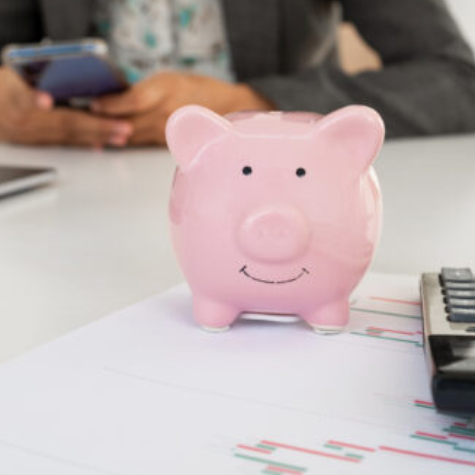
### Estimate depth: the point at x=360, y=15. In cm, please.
Looks like 133.2 centimetres.

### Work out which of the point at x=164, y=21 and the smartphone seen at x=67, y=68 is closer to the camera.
The closer one is the smartphone seen at x=67, y=68.

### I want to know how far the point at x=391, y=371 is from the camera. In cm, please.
I'd say 60.8 centimetres.

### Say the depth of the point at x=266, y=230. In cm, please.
I'd say 62.3 centimetres.

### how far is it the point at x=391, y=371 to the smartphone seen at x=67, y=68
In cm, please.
Best guess: 56.0 centimetres.

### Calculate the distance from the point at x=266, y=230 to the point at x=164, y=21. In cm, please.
Around 82.5 centimetres.

